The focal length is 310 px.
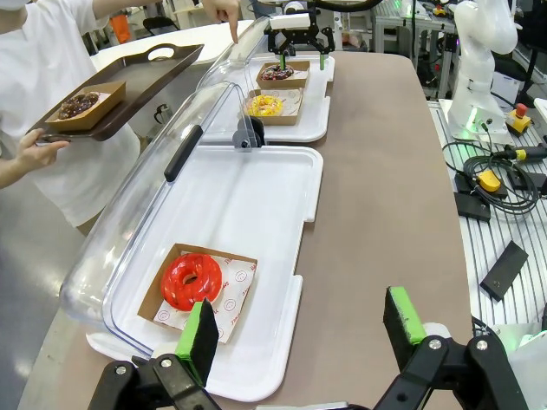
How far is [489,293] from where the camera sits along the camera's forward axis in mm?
513

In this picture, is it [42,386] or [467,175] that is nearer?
[467,175]

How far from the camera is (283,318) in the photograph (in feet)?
1.268

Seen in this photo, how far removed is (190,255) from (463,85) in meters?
0.884

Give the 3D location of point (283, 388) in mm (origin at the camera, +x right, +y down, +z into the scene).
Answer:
(12, 227, 344)

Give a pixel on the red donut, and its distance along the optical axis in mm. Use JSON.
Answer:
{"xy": [192, 281], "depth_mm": 431}

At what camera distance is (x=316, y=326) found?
15.58 inches

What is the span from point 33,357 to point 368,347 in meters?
1.831

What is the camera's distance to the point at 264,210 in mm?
539

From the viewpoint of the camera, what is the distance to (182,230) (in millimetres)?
532

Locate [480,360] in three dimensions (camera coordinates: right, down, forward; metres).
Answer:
(0.068, 0.050, 0.078)

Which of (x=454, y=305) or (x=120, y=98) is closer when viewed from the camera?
(x=454, y=305)

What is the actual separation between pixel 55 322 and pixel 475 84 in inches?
86.15

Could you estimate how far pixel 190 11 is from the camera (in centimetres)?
353.5

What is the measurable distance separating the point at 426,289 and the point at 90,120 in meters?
0.617

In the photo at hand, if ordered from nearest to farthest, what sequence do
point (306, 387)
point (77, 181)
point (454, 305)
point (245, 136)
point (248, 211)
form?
1. point (306, 387)
2. point (454, 305)
3. point (248, 211)
4. point (245, 136)
5. point (77, 181)

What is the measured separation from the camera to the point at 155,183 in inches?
13.08

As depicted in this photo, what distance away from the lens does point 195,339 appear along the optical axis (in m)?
0.113
